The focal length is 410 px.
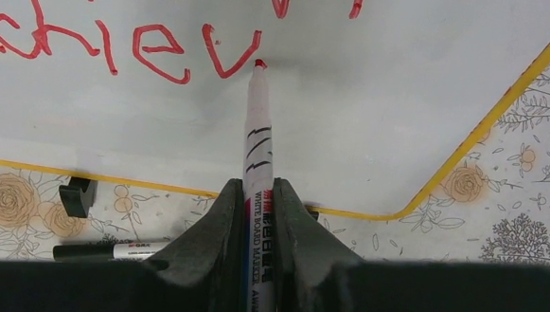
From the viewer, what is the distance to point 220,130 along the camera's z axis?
21.6 cm

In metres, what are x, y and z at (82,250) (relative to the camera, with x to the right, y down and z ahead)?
(-0.135, 0.066, 0.284)

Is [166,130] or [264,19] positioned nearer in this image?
[264,19]

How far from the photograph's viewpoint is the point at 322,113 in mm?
198

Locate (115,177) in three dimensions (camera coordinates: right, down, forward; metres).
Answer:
(-0.105, 0.014, 0.264)

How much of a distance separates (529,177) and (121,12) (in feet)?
0.996

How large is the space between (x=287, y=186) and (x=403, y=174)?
0.124m

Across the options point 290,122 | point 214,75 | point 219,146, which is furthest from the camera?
point 219,146

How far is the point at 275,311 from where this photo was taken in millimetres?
101

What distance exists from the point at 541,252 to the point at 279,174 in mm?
223

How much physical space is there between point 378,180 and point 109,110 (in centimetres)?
15.5

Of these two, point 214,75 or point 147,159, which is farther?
point 147,159

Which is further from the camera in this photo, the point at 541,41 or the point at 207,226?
the point at 541,41

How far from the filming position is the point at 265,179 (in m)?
0.130

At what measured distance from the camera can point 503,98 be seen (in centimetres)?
18.2

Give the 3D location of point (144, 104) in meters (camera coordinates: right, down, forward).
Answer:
(-0.066, -0.026, 0.202)

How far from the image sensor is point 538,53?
0.530ft

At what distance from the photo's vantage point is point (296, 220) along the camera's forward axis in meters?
0.103

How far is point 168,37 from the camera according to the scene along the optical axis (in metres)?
0.166

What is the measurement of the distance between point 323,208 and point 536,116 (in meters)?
0.175

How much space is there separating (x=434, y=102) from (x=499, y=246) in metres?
0.187

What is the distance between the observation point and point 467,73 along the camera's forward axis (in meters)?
0.172

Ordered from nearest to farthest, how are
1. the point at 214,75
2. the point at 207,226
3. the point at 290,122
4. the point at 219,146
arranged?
the point at 207,226, the point at 214,75, the point at 290,122, the point at 219,146
